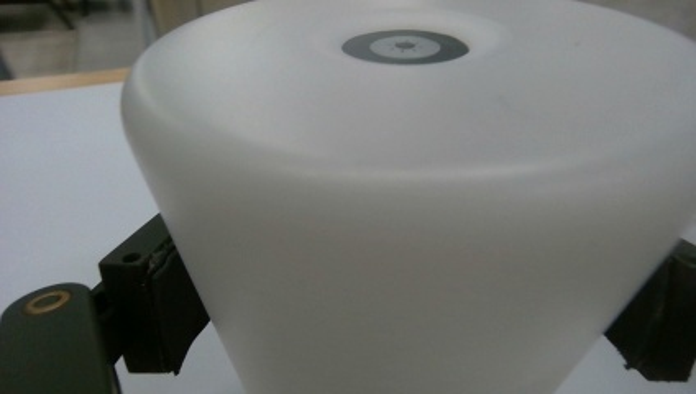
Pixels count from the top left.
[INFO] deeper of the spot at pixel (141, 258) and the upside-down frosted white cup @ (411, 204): the spot at pixel (141, 258)
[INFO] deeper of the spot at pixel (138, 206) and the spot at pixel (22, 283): the spot at pixel (138, 206)
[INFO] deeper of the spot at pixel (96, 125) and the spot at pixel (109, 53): the spot at pixel (109, 53)
